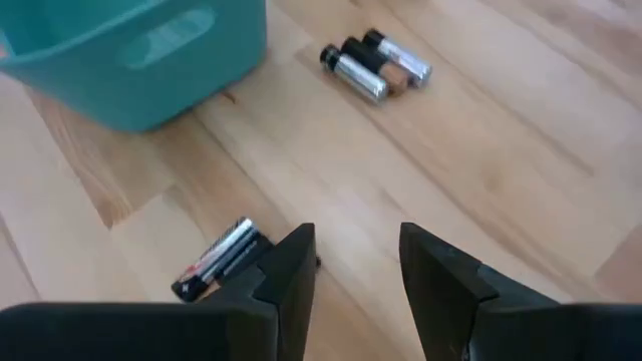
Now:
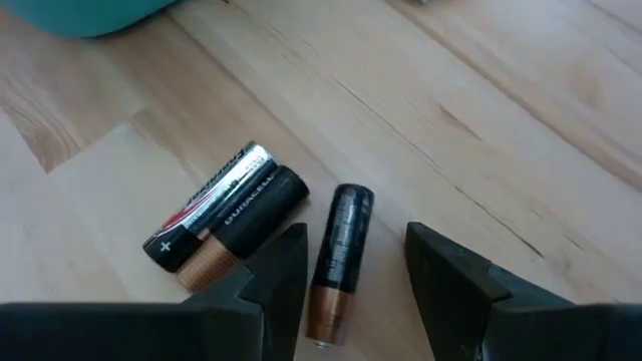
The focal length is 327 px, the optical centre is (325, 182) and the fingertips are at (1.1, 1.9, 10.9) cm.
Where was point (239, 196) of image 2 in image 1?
[234, 254]
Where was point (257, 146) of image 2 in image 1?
[247, 219]
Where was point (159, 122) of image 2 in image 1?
[184, 195]
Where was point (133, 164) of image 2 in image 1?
[165, 226]
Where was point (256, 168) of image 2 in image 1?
[246, 235]
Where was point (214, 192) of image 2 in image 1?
[218, 250]
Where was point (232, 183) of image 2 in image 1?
[230, 244]
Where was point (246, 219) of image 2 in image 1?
[237, 271]
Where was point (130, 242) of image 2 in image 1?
[162, 283]
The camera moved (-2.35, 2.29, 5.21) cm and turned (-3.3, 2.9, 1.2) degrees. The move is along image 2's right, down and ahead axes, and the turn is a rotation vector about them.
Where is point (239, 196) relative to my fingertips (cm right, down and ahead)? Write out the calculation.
Same point in image 1: (234, 254)
Lens distortion: small
Corrected for the turn = (234, 254) rotated by (3.3, -2.9, -1.2) degrees = (218, 237)
Parallax in y = 237 - 196 = 41 px
Pixels from centre = 237 - 182 = 55 px
Depth = (focal length · move down - pixels from centre · move ahead) / parallax = (327 · 2.29 - 55 · 5.21) / 41 = (748.83 - 286.55) / 41 = 462.28 / 41 = 11.3 cm
Right of the camera = (x - centre x) · depth / focal length = (239 - 325) · 11.3 / 327 = -3.0 cm
Down from the camera = (y - centre y) · depth / focal length = (196 - 182) · 11.3 / 327 = 0.5 cm
From the fingertips = (right, down, depth) - fingertips = (-3.0, 0.5, 11.3) - (1.1, 1.9, 10.9) = (-4.1, -1.4, 0.4) cm
If I closed now, would that point be between the fingertips? maybe
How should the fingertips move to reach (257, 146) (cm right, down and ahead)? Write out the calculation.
Same point in image 1: (247, 219)
Lens distortion: small
Corrected for the turn = (247, 219) rotated by (3.3, -2.9, -1.2) degrees = (230, 202)
Parallax in y = 202 - 146 = 56 px
Pixels from centre = 202 - 182 = 20 px
Depth = (focal length · move down - pixels from centre · move ahead) / parallax = (327 · 2.29 - 20 · 5.21) / 56 = (748.83 - 104.2) / 56 = 644.63 / 56 = 11.5 cm
Right of the camera = (x - centre x) · depth / focal length = (257 - 325) · 11.5 / 327 = -2.4 cm
Down from the camera = (y - centre y) · depth / focal length = (146 - 182) · 11.5 / 327 = -1.3 cm
From the fingertips = (right, down, depth) - fingertips = (-2.4, -1.3, 11.5) - (1.1, 1.9, 10.9) = (-3.5, -3.2, 0.6) cm
If I closed now, would that point be between the fingertips? no
